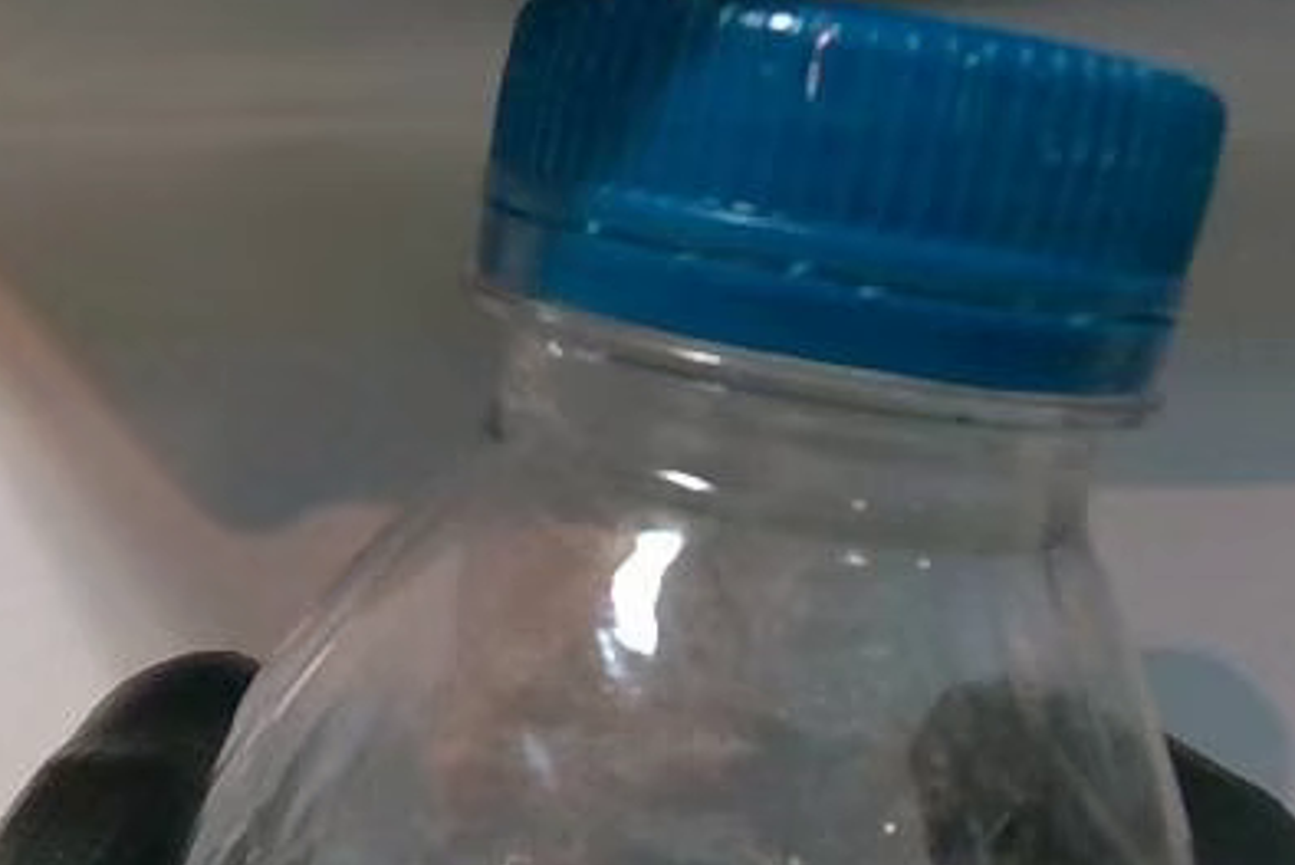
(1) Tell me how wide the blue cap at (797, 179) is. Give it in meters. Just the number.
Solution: 0.015
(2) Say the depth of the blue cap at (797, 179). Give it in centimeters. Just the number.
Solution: 5.8
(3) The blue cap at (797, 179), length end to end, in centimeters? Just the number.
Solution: 3.3
